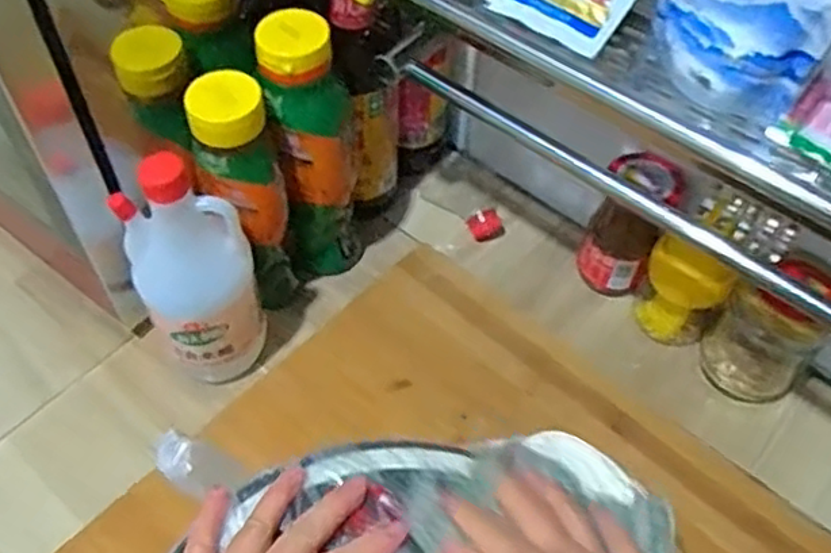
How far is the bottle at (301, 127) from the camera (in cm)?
62.3
